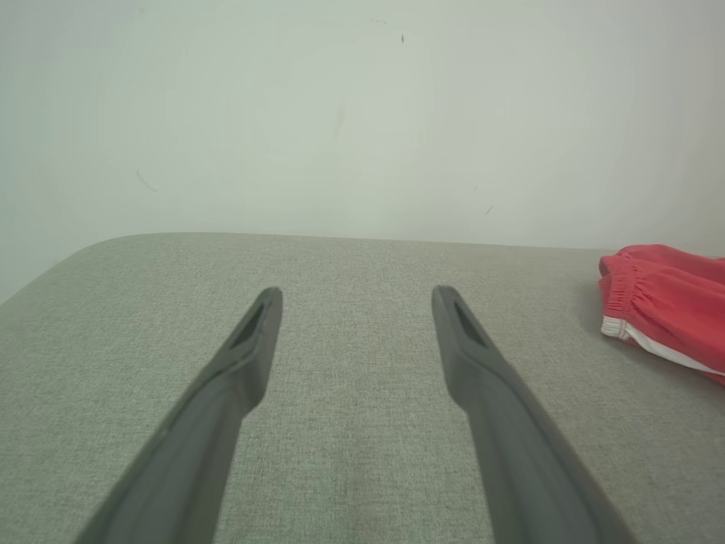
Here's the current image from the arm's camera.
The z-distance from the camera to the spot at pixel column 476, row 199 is 66.5cm.
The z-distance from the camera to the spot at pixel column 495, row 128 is 61.5cm.
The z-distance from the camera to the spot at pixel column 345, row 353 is 27.3cm.
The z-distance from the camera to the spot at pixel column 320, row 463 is 20.2cm.
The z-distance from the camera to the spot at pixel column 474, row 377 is 8.0cm.
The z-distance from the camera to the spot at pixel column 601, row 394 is 25.7cm.
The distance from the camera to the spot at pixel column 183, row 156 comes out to 59.0cm.
